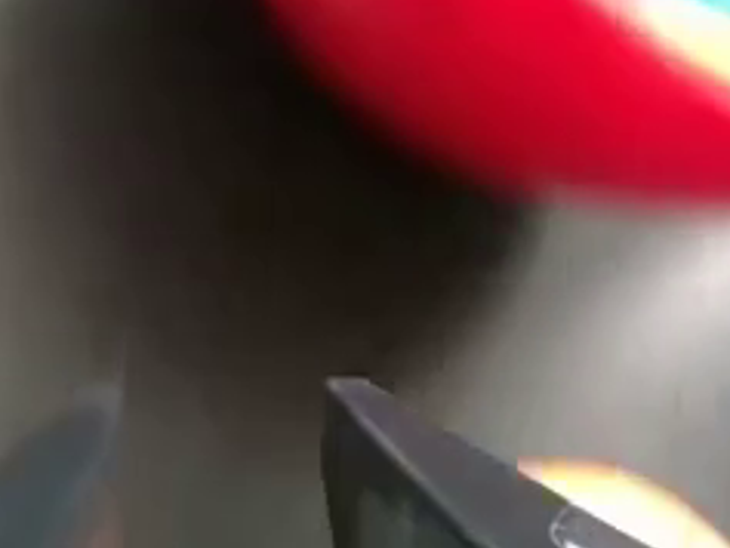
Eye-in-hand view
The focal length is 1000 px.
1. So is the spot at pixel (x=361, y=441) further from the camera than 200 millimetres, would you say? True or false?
False
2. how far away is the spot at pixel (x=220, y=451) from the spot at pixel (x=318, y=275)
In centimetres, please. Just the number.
6.1
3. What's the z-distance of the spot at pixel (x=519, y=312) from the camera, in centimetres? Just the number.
30.1
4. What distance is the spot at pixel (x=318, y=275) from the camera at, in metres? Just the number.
0.261
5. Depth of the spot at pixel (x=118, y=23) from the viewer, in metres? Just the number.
0.263
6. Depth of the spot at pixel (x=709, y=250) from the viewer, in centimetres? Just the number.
37.9
